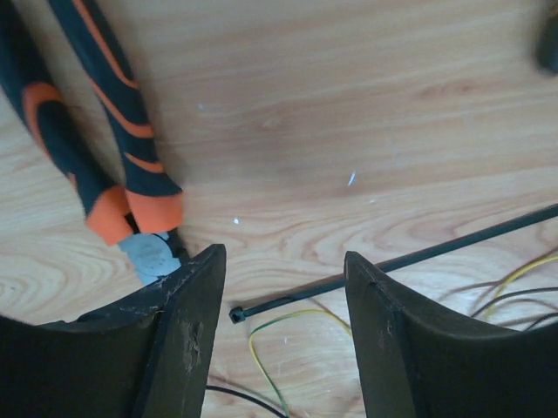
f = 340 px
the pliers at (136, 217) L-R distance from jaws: Left: 73 mm.
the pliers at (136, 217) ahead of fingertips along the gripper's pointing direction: 22 mm.
